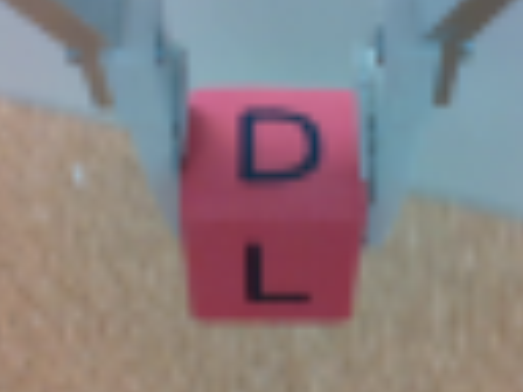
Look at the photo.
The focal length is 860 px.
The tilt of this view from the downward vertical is 45 degrees.
